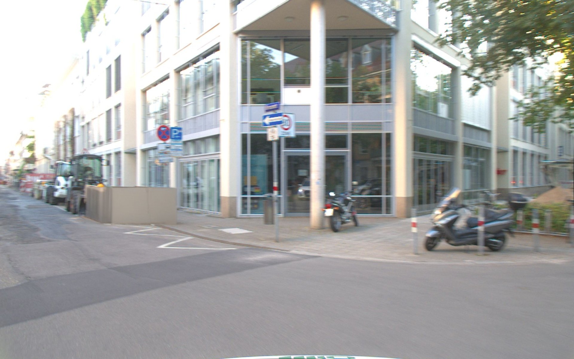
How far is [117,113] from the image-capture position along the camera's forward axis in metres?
35.0

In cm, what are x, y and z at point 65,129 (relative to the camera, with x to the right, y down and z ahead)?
(-2727, -547, 5819)

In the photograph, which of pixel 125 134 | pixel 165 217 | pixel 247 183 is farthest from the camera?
pixel 125 134

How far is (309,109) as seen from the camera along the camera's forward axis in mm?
17975

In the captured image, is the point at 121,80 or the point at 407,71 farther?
the point at 121,80

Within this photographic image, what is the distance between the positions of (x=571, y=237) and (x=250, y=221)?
32.1 feet

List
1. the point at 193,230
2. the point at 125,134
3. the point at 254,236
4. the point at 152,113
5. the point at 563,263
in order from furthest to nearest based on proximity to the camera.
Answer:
the point at 125,134 > the point at 152,113 > the point at 193,230 > the point at 254,236 > the point at 563,263

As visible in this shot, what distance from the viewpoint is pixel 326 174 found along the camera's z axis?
1792cm

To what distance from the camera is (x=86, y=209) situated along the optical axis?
2035cm

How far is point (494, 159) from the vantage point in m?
28.2

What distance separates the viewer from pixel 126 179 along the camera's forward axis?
32.5 metres

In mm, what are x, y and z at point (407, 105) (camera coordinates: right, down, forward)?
(4249, -2480, 17702)

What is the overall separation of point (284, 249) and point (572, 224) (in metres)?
7.08

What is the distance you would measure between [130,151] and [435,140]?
2004cm

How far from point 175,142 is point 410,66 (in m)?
8.98

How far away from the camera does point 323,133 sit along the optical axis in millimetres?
17817

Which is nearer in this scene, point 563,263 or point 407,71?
point 563,263

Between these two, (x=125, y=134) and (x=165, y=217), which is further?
(x=125, y=134)

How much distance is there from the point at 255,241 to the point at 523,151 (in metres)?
28.8

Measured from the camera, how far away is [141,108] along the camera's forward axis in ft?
94.2

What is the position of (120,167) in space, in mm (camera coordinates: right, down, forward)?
(-11968, -629, 33798)

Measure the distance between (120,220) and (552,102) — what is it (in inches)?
744

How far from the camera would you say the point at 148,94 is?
91.6ft
